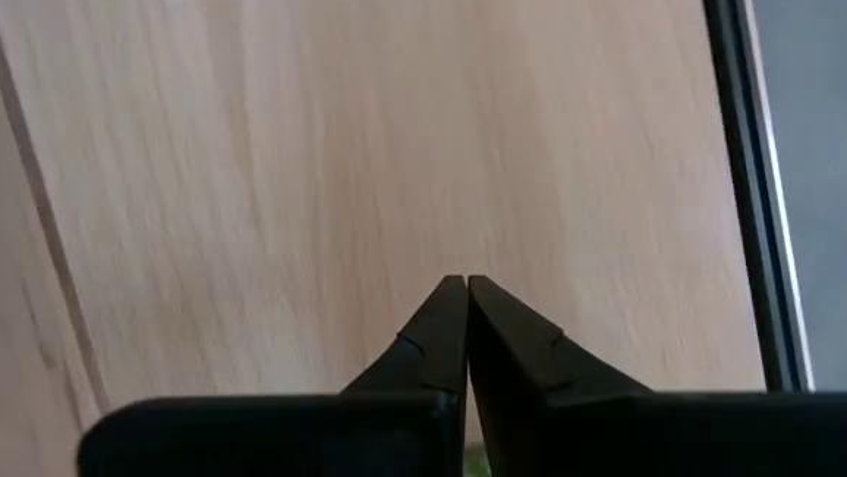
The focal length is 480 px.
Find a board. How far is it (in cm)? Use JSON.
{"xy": [314, 125], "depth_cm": 27.2}
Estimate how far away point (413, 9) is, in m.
0.279
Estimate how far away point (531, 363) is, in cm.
6.6
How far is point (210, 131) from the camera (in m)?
0.262
